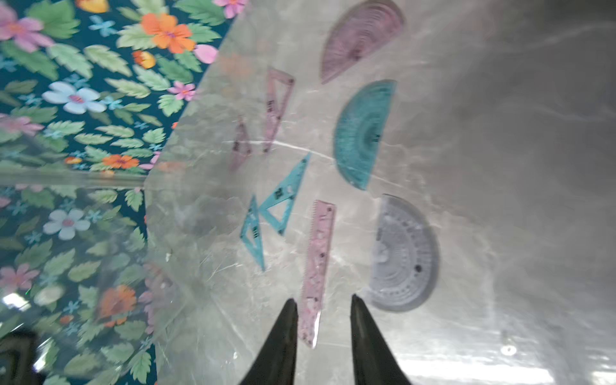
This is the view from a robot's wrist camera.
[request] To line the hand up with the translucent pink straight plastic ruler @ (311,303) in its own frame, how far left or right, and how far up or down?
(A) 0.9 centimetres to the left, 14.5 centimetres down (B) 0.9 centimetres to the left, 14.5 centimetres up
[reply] A
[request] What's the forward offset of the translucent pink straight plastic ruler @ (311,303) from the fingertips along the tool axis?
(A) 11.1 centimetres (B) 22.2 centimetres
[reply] A
